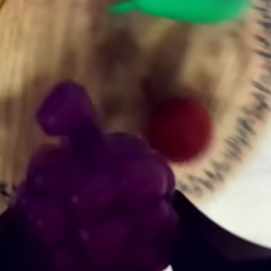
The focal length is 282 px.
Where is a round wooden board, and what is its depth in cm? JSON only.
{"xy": [6, 71], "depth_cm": 18.0}
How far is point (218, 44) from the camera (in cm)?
18.4
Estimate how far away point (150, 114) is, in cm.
19.9
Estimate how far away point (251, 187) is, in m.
0.237
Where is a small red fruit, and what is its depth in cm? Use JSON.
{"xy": [179, 128], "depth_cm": 16.9}
